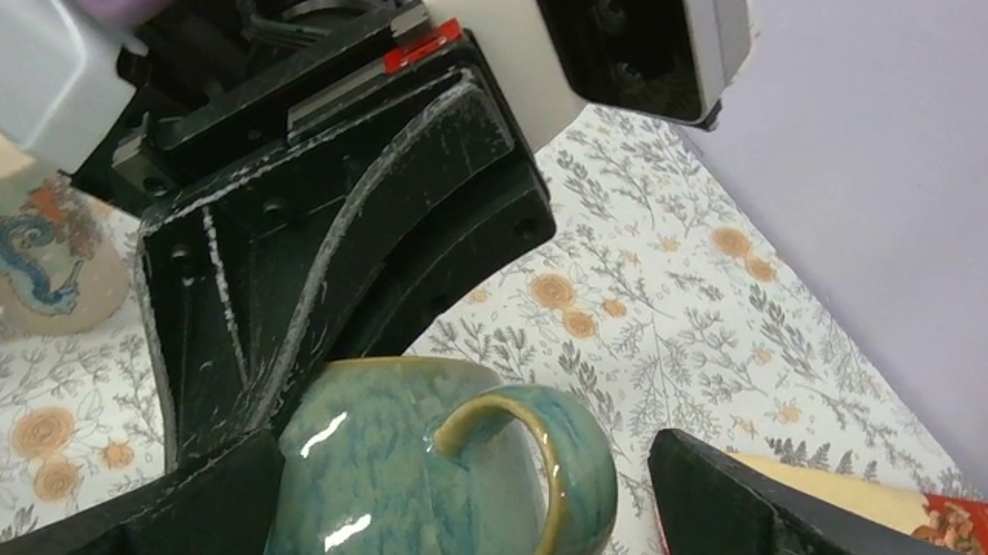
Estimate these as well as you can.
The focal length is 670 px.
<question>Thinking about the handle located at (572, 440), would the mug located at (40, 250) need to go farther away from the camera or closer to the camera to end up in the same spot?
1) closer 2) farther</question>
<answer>1</answer>
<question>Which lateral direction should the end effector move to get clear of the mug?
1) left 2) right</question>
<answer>2</answer>
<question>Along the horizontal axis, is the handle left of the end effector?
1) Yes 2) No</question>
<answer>2</answer>
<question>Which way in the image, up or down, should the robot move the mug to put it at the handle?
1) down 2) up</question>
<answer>1</answer>
